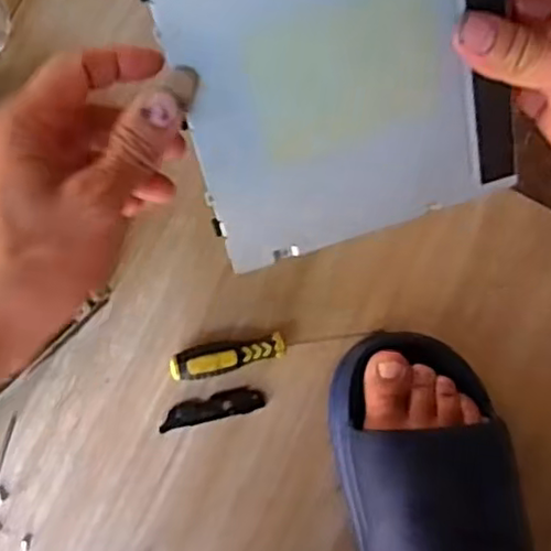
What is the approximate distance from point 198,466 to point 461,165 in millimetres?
296

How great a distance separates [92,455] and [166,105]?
308mm

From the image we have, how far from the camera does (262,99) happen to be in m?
0.315

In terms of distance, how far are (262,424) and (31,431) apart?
0.537ft

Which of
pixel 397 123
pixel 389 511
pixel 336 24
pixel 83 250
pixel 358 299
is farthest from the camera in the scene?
pixel 358 299

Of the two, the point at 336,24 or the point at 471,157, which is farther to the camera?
the point at 471,157

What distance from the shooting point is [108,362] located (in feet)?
1.681

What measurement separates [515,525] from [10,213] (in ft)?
1.354

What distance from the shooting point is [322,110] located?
32.7cm

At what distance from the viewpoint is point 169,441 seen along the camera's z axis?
523 millimetres

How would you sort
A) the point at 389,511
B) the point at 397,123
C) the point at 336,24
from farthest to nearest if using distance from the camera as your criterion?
the point at 389,511, the point at 397,123, the point at 336,24

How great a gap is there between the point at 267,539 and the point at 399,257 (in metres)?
0.225

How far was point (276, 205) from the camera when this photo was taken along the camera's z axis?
0.349 meters

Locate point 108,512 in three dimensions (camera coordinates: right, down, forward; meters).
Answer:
(-0.118, 0.166, 0.521)

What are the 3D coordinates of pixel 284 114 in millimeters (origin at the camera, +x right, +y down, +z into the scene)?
(4, -75, 321)

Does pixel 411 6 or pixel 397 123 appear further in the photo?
pixel 397 123

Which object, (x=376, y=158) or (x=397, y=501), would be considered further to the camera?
(x=397, y=501)

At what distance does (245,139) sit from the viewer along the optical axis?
1.065 feet

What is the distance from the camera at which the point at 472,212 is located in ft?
1.779

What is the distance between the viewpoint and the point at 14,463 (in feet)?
1.671

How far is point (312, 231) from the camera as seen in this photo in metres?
0.364

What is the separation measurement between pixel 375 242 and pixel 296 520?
0.684ft

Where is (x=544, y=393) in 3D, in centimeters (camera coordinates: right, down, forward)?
(20.6, 8.9, 56.3)
